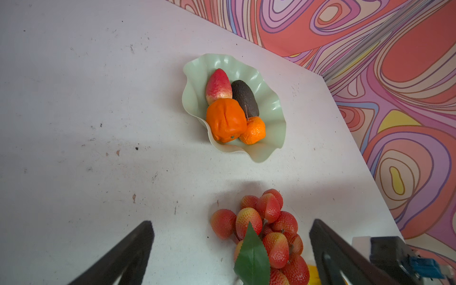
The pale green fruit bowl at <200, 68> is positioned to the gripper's left.
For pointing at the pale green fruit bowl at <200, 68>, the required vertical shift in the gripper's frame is up.
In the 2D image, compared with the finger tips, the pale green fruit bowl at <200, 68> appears higher.
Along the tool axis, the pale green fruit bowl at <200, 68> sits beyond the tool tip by 270 millimeters.
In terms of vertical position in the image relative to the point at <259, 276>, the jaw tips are further up.
